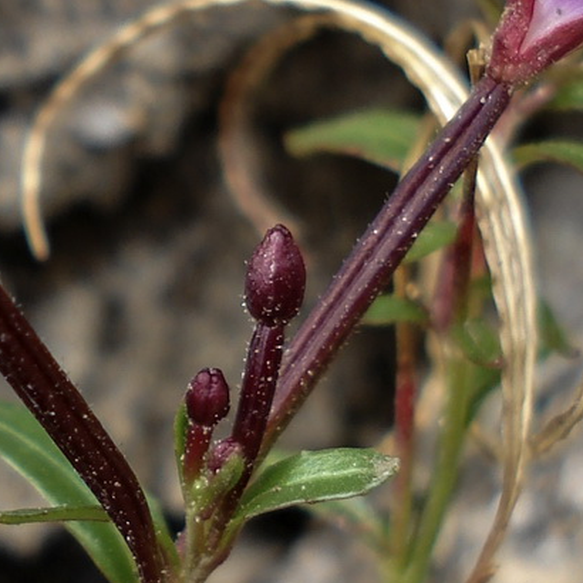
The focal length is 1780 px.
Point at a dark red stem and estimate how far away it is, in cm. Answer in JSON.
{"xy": [383, 248], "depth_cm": 7.0}
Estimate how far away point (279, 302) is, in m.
0.07
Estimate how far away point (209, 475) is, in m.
0.07
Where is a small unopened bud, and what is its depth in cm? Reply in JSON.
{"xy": [276, 279], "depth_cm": 6.8}
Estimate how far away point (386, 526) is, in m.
0.09
